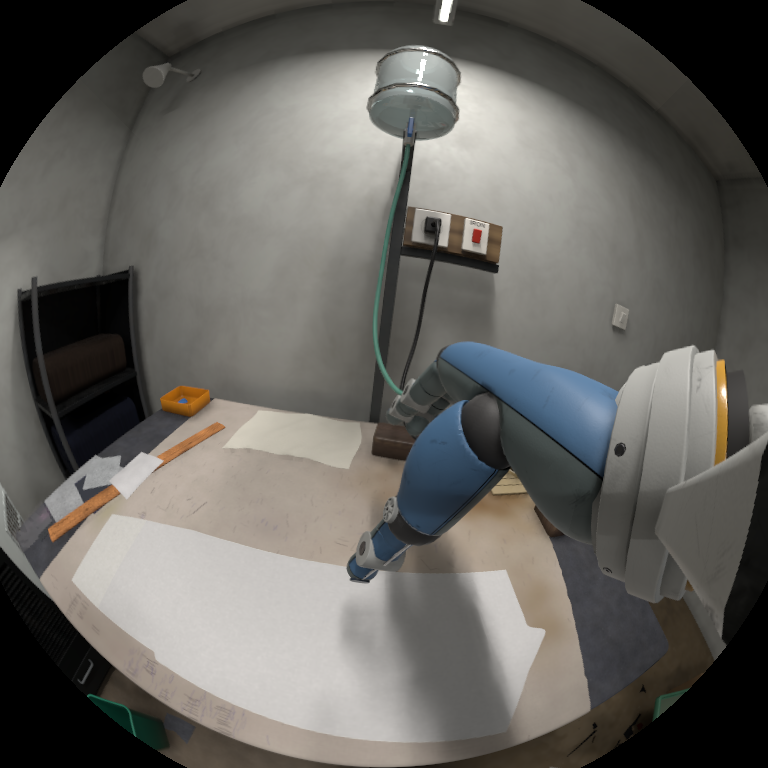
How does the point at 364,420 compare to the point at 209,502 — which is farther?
the point at 364,420

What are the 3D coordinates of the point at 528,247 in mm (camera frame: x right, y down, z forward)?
(420, -397, 604)

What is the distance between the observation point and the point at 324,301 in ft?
2.246

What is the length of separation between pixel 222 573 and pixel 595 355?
1130mm

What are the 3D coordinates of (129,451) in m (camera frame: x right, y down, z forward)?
(-0.588, 0.156, 0.380)

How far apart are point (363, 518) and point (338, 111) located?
1051 mm

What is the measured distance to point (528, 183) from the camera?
20.80 inches

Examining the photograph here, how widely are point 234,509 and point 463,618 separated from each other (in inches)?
15.14

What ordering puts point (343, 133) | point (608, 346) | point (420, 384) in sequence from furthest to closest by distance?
point (608, 346), point (343, 133), point (420, 384)

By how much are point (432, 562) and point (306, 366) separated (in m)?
0.617

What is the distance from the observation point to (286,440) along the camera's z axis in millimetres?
566

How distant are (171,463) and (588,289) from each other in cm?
123.5

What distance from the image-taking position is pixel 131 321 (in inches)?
25.90

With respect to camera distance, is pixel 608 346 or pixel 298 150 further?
pixel 608 346

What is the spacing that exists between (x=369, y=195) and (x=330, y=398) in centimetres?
60.6

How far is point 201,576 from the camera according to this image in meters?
0.219

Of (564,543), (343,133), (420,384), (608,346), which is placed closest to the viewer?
(420,384)

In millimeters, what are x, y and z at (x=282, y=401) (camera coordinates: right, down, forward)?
(-328, 56, 795)

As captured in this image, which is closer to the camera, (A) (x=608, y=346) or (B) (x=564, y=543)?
(B) (x=564, y=543)

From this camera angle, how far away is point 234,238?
2.015 feet

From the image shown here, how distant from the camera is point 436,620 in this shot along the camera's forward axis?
0.226m

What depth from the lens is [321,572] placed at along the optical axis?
282 mm

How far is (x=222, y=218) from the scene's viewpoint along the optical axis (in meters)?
0.588
